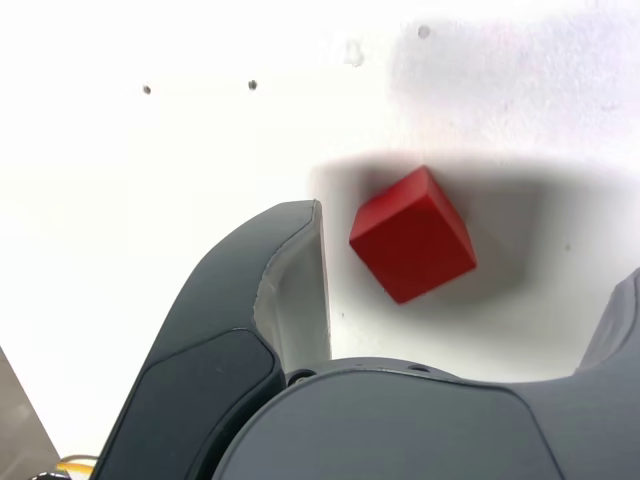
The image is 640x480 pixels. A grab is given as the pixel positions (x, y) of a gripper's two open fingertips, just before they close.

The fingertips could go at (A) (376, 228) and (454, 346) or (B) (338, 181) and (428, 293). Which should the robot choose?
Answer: B

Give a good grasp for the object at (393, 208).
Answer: [[363, 146], [448, 294]]

